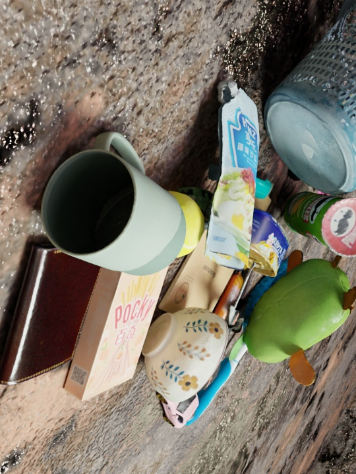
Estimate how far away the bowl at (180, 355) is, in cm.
69.8
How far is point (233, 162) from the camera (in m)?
0.619
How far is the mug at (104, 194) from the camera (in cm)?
50.0
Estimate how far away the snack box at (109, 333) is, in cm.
61.7
